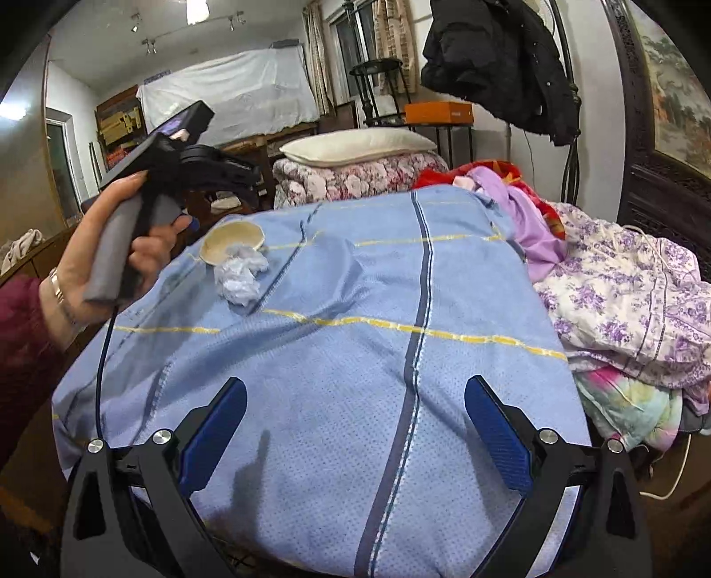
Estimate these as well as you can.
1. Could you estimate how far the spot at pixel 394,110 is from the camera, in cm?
165 cm
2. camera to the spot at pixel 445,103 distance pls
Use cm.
106 cm
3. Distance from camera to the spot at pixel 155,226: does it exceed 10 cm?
yes
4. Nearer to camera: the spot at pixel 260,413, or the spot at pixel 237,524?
the spot at pixel 237,524
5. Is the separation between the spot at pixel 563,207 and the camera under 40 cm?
no
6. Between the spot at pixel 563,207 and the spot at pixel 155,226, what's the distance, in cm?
107 cm
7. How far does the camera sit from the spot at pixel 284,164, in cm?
111 cm
